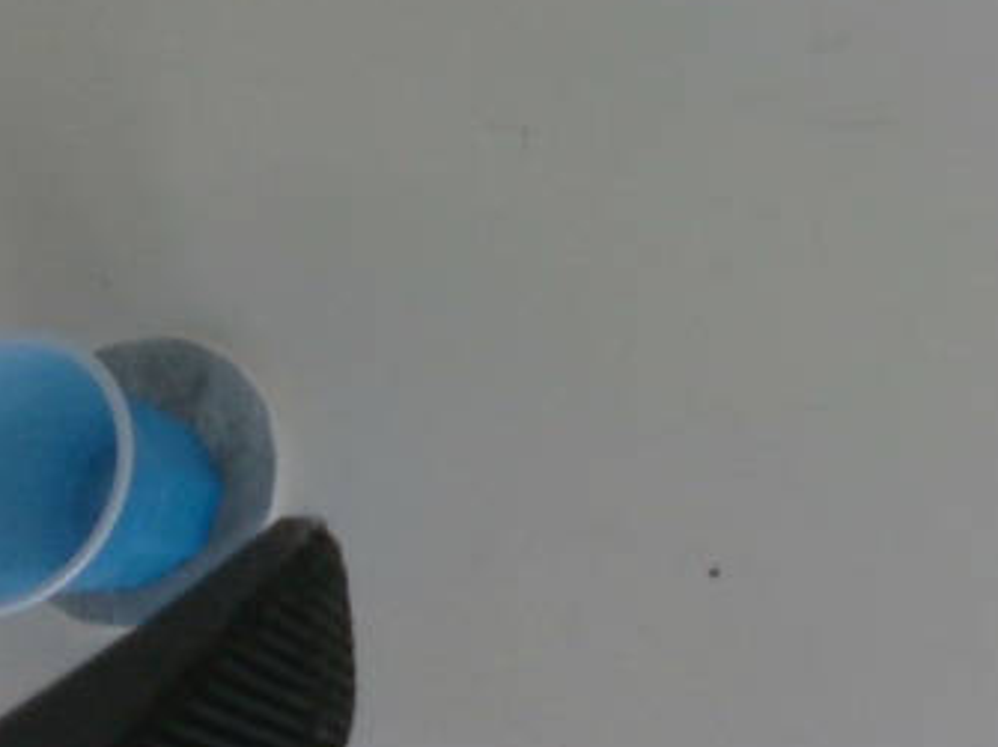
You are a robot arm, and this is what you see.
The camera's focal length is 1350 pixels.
What direction, left or right, puts the gripper in line with the cup at (16,474)?
[1] left
[2] right
=> 1
From where this photo was taken, how far away is the cup at (16,474)?
[1] 18 cm
[2] 81 cm
[3] 39 cm
=> 3
